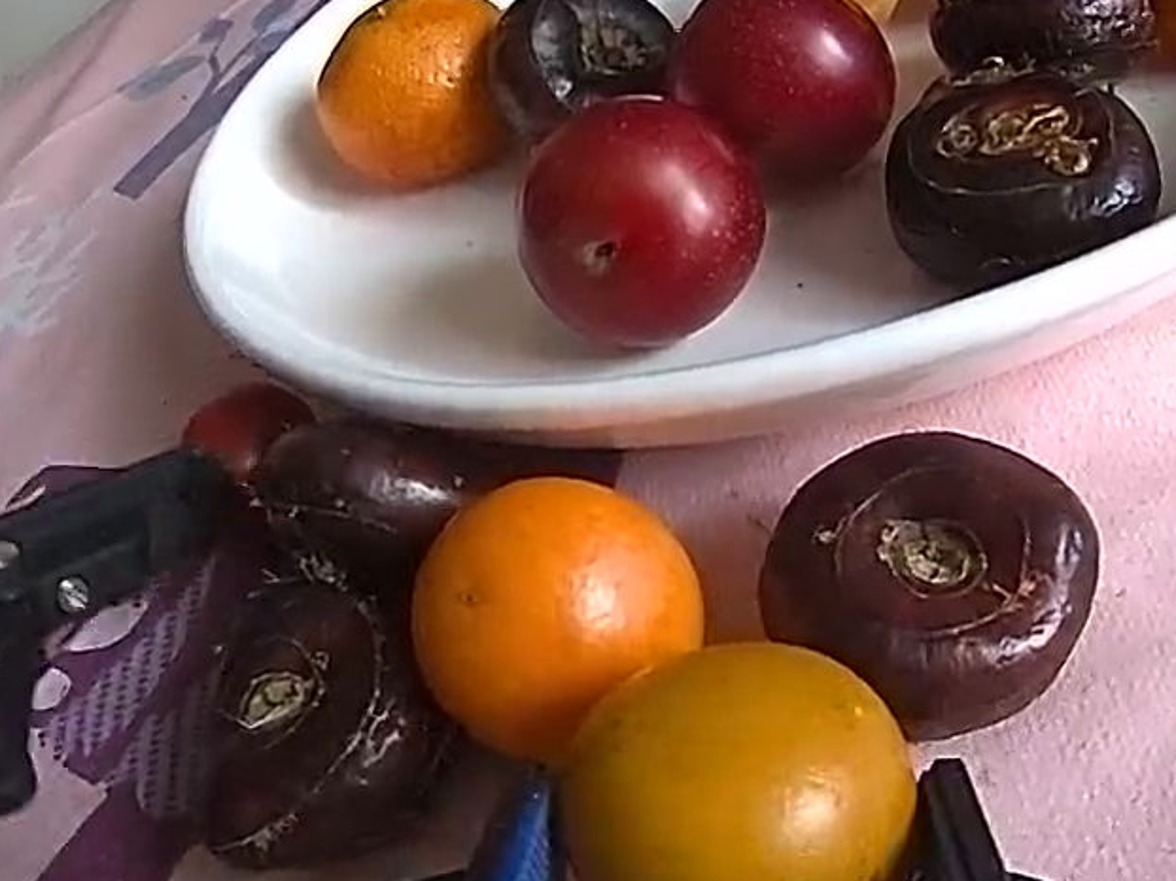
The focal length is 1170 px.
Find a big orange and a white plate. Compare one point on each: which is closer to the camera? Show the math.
Big orange: pixel (549, 587), depth ≈ 13.5 cm
White plate: pixel (392, 307), depth ≈ 21.9 cm
Depths: 13.5 < 21.9
Closer: big orange
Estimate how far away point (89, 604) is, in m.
0.15
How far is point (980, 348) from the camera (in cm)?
13.7
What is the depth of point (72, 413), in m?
0.26
